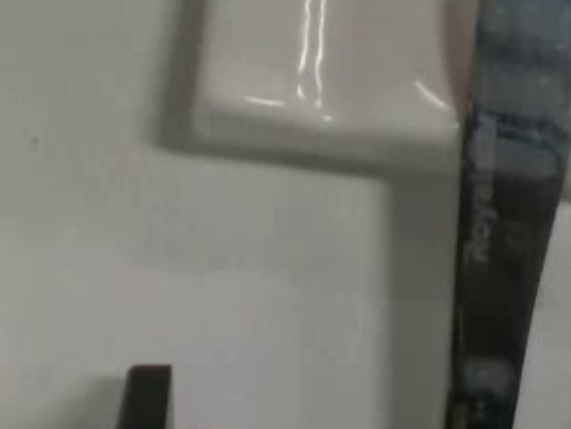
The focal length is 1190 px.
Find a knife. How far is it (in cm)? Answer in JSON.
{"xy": [518, 117], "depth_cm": 18.6}
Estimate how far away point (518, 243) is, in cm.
18.8
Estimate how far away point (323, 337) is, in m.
0.198
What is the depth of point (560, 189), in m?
0.188
